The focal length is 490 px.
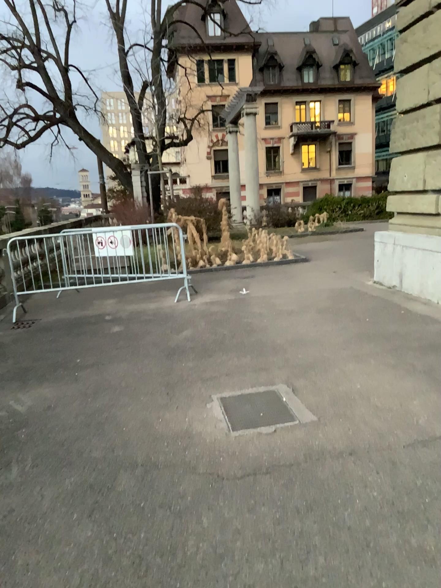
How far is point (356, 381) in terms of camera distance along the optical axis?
3604mm

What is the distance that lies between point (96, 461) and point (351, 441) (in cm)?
147

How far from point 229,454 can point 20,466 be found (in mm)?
1229

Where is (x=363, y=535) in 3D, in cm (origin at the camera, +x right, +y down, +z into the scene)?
(59, 103, 202)

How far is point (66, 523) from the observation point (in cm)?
228

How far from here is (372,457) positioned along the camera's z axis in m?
2.58

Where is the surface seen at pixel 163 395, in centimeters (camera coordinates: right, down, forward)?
(-43, 82, 370)

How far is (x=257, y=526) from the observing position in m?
2.13

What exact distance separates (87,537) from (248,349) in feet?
8.68

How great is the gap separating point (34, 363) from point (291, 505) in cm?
332

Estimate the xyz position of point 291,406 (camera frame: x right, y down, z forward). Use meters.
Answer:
(0.49, 0.80, 3.29)

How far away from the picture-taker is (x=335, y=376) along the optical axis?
374cm

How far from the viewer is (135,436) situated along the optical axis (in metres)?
3.08

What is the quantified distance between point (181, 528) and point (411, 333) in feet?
10.6

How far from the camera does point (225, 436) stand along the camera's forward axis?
2.97m

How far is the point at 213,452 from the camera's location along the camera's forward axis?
2.79 metres

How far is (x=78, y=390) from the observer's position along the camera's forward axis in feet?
12.9
